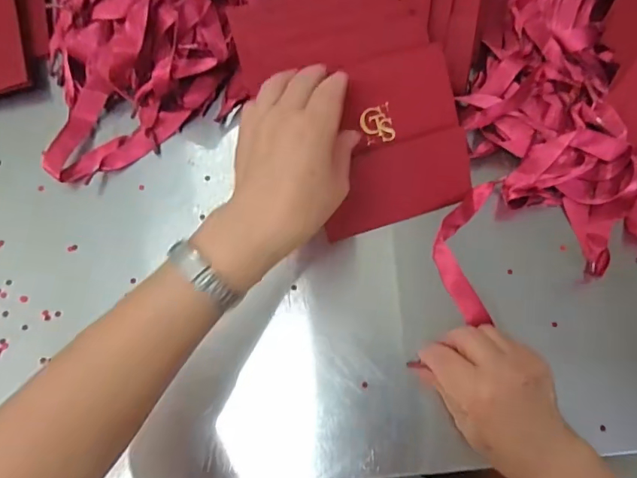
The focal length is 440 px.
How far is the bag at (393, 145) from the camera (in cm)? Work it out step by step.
Edges: (395, 53), (395, 223)
Real size ≈ 14.7 cm
Size in the image = 223 - 53 = 170 px
Depth = focal length × real size / size in the image = 440 × 14.7 / 170 = 38.0 cm
